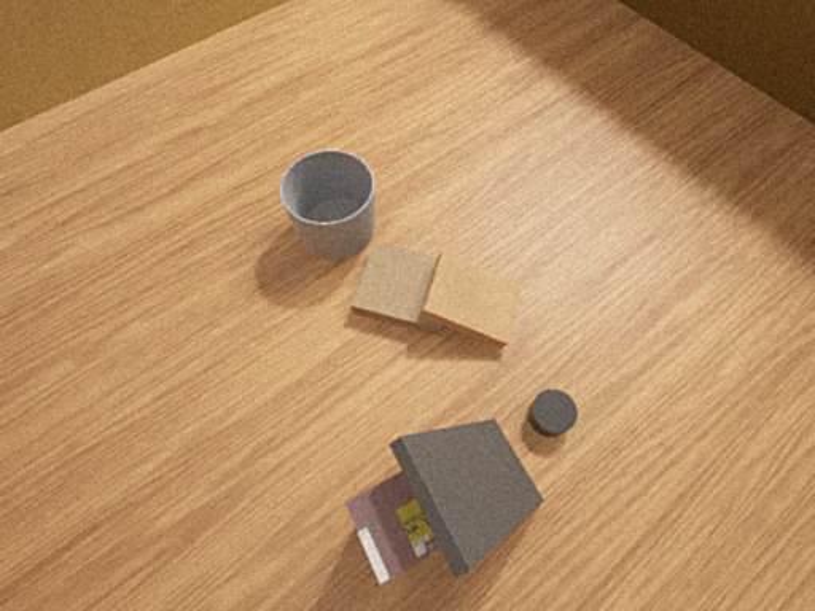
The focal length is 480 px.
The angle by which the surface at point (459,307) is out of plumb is 72°.
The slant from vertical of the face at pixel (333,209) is 89°.
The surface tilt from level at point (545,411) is 0°.
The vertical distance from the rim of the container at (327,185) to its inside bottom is 0.075 meters.
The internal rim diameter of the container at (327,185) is 0.094 meters.
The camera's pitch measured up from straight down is 26°.
